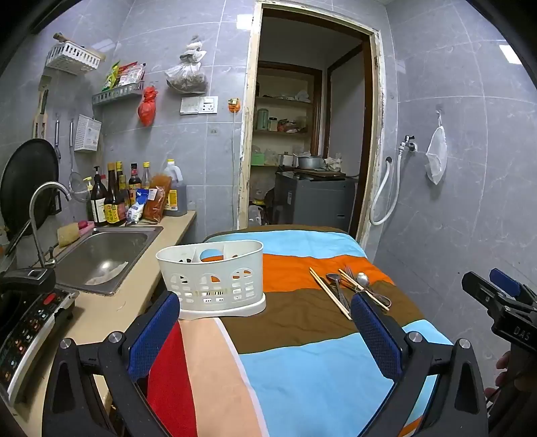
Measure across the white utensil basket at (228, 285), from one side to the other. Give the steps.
Real size ≈ 13.7 cm
Edge pixels: (209, 242), (213, 316)
Size in pixels = √((213 - 209)² + (316 - 242)²) = 74 px
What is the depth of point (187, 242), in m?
1.01
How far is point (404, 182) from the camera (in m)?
0.90
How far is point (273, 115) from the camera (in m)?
2.03
